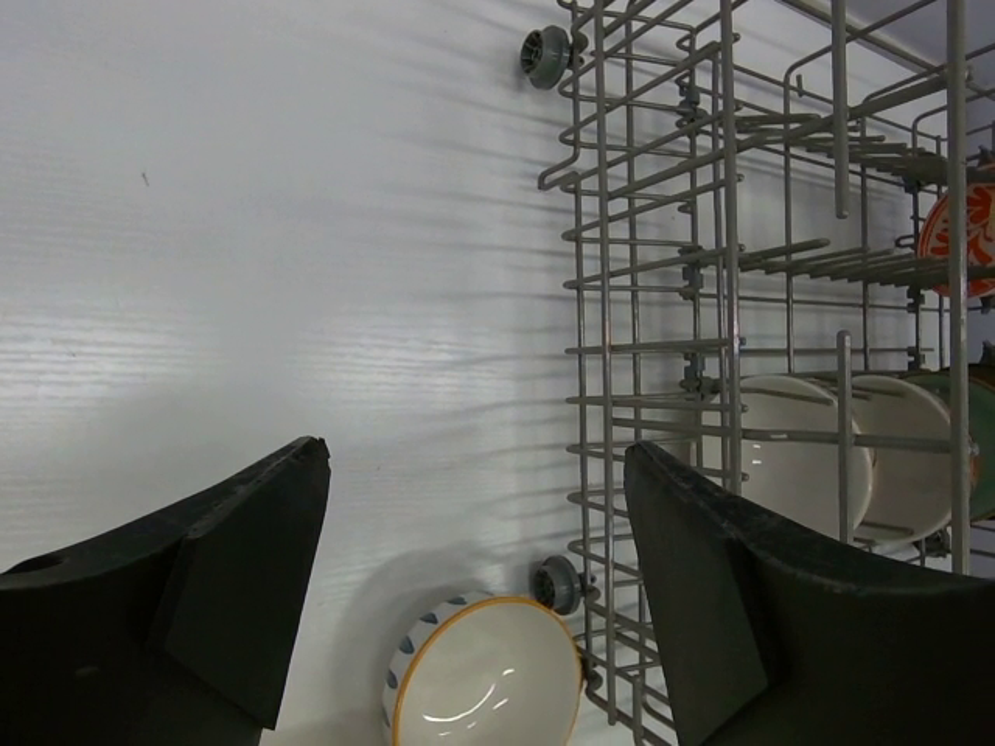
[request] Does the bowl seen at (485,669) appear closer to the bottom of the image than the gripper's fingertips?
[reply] Yep
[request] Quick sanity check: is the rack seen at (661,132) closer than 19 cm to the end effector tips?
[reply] Nope
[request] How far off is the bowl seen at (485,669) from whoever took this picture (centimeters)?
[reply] 34.5 cm
